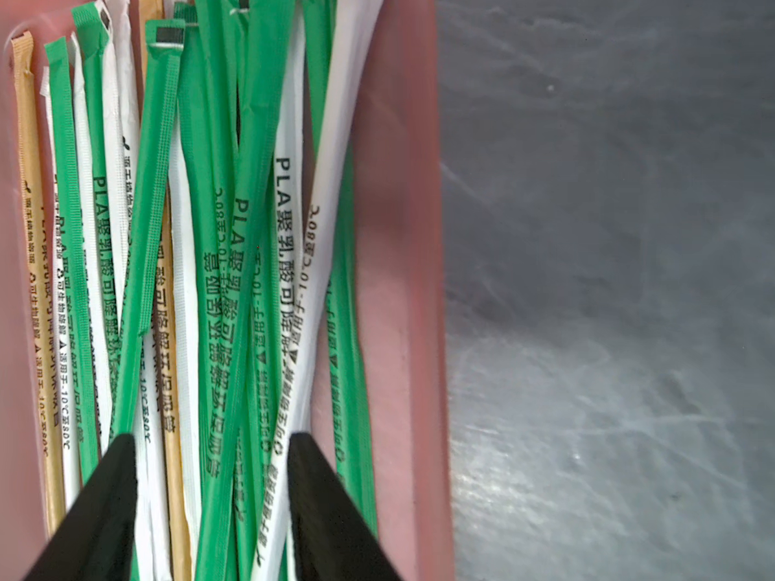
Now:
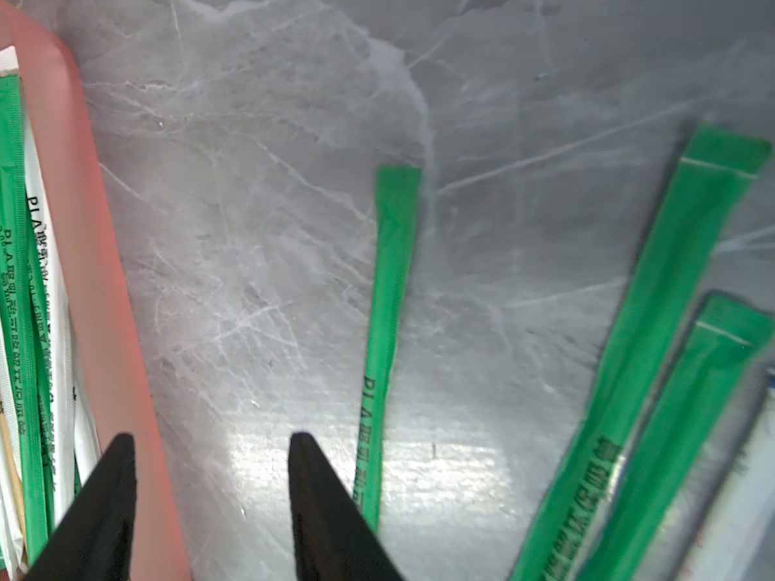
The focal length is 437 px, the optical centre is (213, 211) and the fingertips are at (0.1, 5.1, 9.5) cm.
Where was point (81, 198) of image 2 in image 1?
[391, 180]
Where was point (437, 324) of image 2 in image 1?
out of view
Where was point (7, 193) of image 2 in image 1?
[251, 146]
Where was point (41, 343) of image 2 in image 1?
[257, 363]
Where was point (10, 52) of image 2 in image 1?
out of view
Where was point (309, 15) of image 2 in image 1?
out of view
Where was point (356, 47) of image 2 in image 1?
out of view
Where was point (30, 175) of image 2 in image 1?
[284, 124]
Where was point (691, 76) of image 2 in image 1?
out of view
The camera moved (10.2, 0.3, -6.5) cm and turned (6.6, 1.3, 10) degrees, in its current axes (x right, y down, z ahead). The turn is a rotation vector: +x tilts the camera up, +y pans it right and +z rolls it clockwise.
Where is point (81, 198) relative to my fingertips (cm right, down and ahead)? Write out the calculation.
Same point in image 1: (391, 180)
Lens distortion: small
Without the rotation = (391, 180) rotated by (-6.6, -1.3, -10) degrees = (375, 201)
Parallax in x = 375 - 81 = 294 px
Pixels from centre = 375 - 213 = 162 px
Depth = (focal length * move right - pixels from centre * move ahead) / parallax = (437 * 10.2 - 162 * (-6.5)) / 294 = (4457.4 - (-1053)) / 294 = 5510.4 / 294 = 18.7 cm
Right of the camera = (x - centre x) * depth / focal length = (81 - 213) * 18.7 / 437 = -5.6 cm
Down from the camera = (y - centre y) * depth / focal length = (198 - 211) * 18.7 / 437 = -0.6 cm
Offset = (right, down, depth) - fingertips = (-5.6, -0.6, 18.7) - (0.1, 5.1, 9.5) = (-5.7, -5.7, 9.2) cm
Between the fingers? no
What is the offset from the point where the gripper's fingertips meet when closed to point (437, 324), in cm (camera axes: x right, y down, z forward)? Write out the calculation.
Same point in image 1: out of view, so can't triangulate
Depth by eye ≈ 14.5 cm
Right of the camera ≈ 7.4 cm
Down from the camera ≈ 3.5 cm
Offset = (right, down, depth) - fingertips = (7.4, 3.5, 14.5) - (0.1, 5.1, 9.5) = (7.3, -1.6, 5.0) cm
Between the fingers? no
